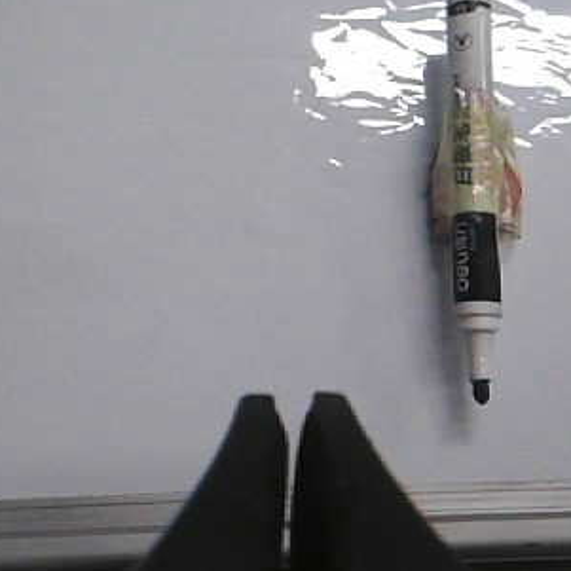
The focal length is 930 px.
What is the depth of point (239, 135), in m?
0.322
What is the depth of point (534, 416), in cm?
29.4
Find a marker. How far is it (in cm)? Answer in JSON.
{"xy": [469, 139], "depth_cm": 29.5}
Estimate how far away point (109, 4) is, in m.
0.337
